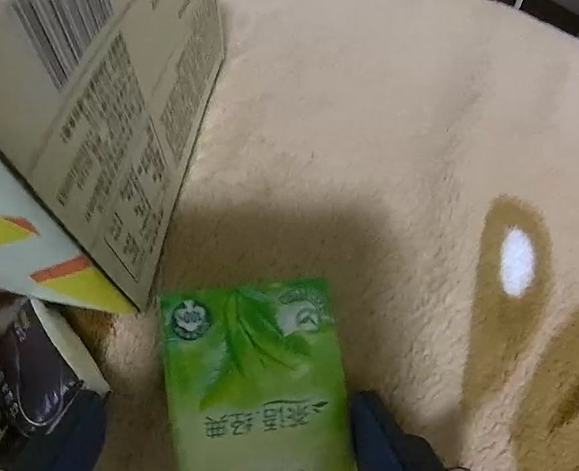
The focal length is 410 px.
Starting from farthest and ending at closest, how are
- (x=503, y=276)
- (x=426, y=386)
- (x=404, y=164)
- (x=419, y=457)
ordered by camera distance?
(x=404, y=164) > (x=503, y=276) > (x=426, y=386) > (x=419, y=457)

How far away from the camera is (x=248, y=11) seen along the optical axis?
0.230m

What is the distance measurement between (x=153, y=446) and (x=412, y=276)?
0.382ft

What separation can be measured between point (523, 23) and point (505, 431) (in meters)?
0.291

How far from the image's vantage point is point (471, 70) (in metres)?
0.216

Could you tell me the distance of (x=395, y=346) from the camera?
145mm

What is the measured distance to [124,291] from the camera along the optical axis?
0.126 meters

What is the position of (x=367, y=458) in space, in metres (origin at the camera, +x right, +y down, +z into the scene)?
(0.023, 0.058, 0.096)

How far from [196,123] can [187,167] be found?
0.021 m

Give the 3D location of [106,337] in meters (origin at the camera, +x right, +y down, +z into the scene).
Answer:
(-0.069, 0.038, 0.142)

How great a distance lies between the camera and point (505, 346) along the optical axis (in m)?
0.147

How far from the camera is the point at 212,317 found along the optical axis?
0.122 m

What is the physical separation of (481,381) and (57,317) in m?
0.165

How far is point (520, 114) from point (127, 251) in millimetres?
214

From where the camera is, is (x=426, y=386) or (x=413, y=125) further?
(x=413, y=125)

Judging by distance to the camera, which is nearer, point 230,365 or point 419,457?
point 419,457

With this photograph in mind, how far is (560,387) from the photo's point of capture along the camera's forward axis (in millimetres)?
140

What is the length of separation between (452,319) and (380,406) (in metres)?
0.059

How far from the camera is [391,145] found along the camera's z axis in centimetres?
18.4

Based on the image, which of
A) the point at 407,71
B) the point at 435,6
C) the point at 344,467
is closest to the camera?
the point at 344,467

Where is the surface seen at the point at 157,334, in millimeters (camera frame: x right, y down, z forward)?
(-49, 36, 144)

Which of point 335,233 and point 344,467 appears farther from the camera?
point 335,233

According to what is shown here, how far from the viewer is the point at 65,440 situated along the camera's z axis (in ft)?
0.239
